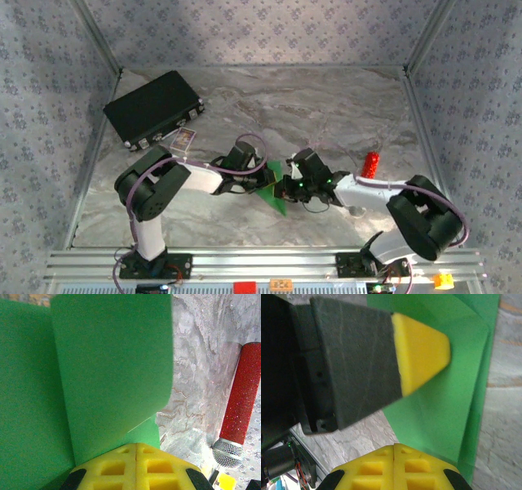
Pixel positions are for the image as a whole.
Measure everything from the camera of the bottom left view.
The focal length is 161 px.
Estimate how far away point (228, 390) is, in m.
0.303
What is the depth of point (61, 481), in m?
0.062
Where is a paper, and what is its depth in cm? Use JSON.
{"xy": [110, 367], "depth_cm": 6.6}
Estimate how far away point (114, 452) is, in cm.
7.8
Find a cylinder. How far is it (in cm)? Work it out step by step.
Location: (240, 404)
Edge pixels: (224, 466), (252, 342)
Span in the image = √((252 - 224)² + (466 - 342)²) = 127 px
Real span ≈ 22.9 cm
Distance = focal length · real span / span in the image = 161 · 22.9 / 127 = 29.0 cm
